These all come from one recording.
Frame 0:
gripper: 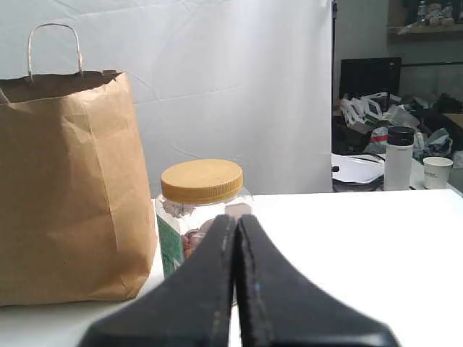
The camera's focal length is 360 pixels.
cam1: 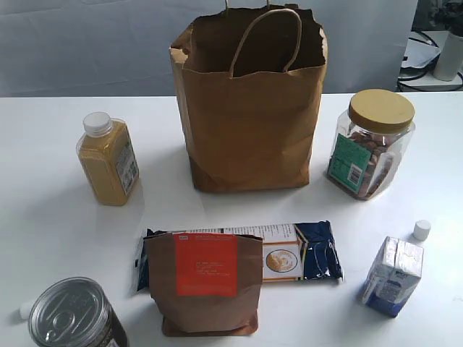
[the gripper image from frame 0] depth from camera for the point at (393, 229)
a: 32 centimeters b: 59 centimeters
b: 59 centimeters

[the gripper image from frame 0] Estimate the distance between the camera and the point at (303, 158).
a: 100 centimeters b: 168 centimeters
a: 100 centimeters

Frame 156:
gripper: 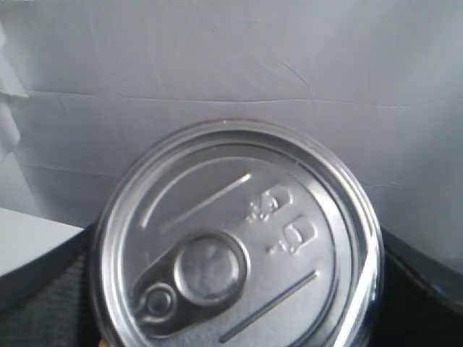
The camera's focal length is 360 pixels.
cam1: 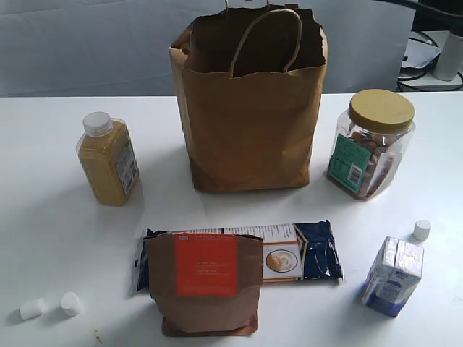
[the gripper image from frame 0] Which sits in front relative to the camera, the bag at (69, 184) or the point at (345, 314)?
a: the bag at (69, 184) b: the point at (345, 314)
b: the point at (345, 314)

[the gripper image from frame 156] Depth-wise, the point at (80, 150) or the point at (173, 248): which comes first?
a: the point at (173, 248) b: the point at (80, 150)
a: the point at (173, 248)

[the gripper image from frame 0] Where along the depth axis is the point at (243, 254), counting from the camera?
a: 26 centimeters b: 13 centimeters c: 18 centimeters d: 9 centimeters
d: 9 centimeters

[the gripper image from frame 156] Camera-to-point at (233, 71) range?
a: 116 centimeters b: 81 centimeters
b: 81 centimeters

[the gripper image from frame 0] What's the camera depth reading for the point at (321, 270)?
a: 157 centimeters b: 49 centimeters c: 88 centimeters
b: 49 centimeters

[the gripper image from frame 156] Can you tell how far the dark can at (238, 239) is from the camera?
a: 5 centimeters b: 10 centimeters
b: 10 centimeters

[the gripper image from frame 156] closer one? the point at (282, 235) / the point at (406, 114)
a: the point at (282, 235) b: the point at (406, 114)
a: the point at (282, 235)

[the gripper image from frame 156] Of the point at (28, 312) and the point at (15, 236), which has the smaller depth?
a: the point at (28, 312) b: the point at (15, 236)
a: the point at (28, 312)

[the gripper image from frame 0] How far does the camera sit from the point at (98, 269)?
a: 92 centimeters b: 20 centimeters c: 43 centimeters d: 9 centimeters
c: 43 centimeters

